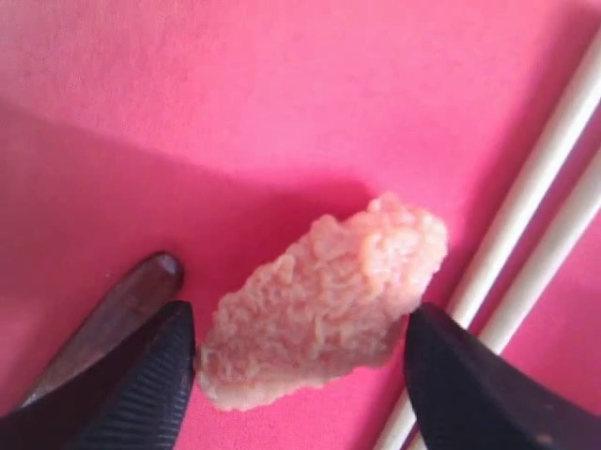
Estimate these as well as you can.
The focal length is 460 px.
(1) Getting the chopsticks at (x=522, y=201) to the spoon handle at (x=114, y=320) means moving it which way on screen, right or left?
Solution: left
(2) In the frame, which way do you look from the spoon handle at (x=114, y=320) to find the chopsticks at (x=522, y=201): down or up?
Solution: up
